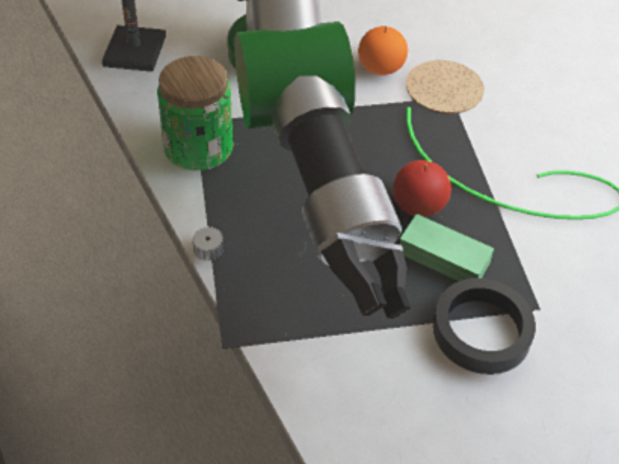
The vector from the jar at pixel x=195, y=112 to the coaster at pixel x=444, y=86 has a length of 36 centimetres.
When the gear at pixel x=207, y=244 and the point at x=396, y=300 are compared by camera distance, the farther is the gear at pixel x=207, y=244.
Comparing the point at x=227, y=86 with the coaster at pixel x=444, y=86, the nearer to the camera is the point at x=227, y=86.
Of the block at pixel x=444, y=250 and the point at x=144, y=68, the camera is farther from the point at x=144, y=68.
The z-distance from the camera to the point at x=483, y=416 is 91 centimetres.
